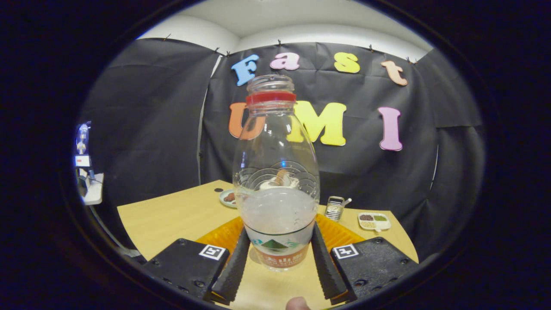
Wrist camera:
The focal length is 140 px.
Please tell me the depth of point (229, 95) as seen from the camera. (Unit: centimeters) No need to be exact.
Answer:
107 cm
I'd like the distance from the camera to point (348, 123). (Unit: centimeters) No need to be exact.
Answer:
71 cm
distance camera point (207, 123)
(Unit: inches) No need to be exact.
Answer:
43 in
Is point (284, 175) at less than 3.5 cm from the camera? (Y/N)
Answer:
N
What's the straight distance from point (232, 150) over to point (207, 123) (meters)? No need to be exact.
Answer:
0.42 m
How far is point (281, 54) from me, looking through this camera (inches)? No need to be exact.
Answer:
34 in
